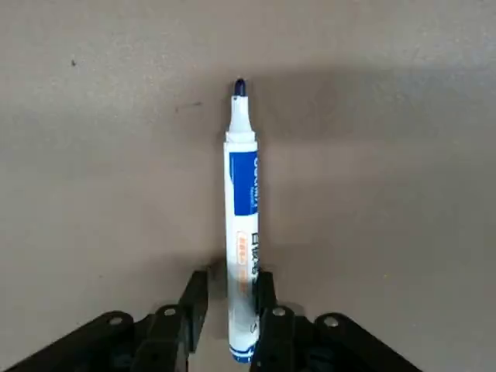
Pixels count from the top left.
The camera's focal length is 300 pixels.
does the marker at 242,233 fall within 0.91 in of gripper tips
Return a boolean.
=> False
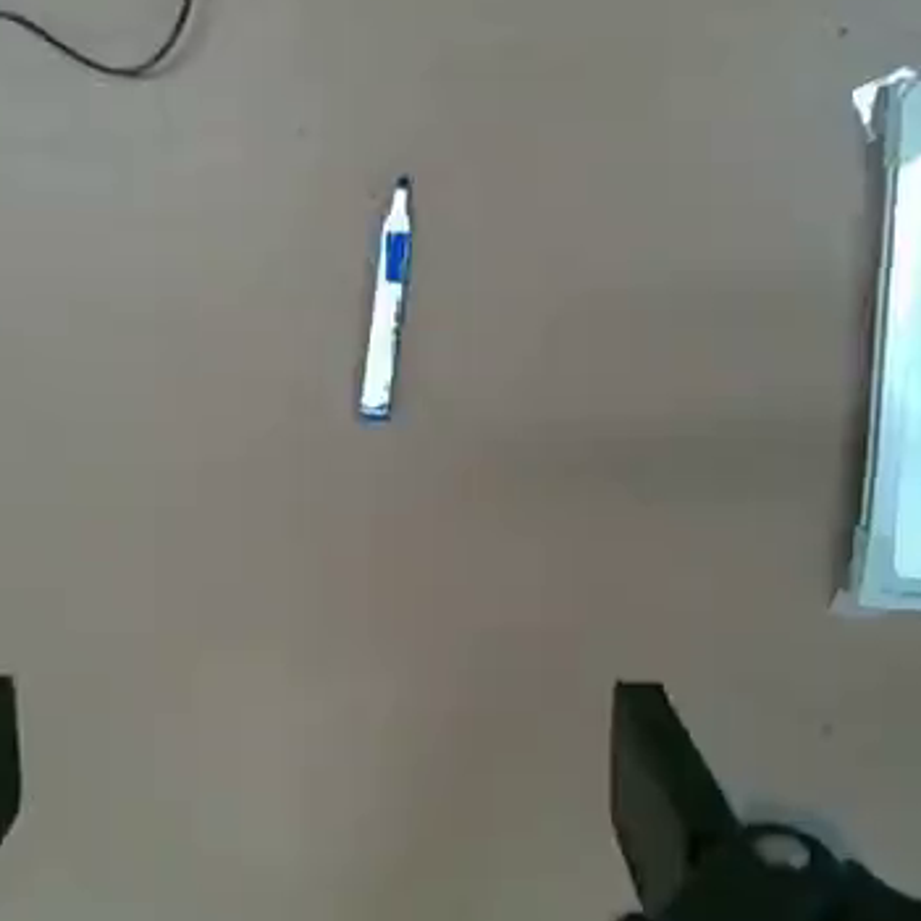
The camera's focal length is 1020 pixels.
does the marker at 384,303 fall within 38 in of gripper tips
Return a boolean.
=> True
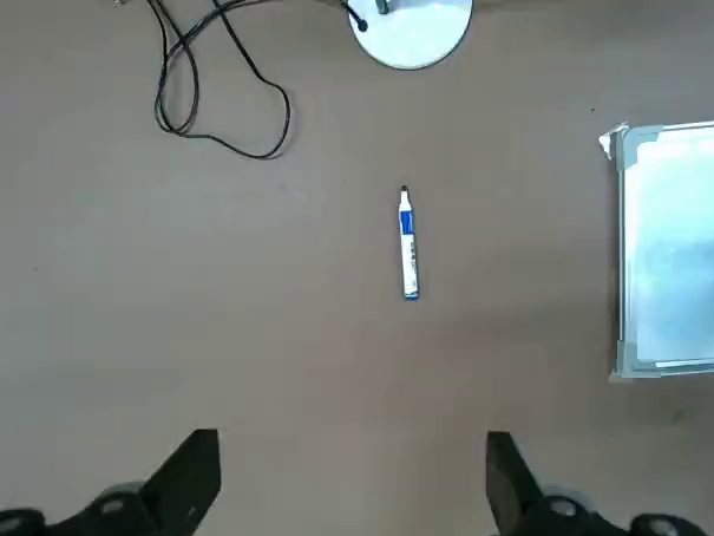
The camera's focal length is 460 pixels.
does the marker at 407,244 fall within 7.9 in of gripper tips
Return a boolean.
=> False
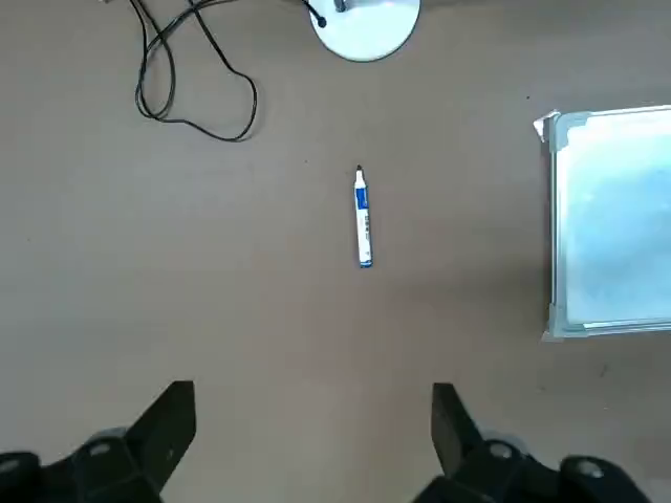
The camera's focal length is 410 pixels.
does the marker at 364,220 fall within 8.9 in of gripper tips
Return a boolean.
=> False
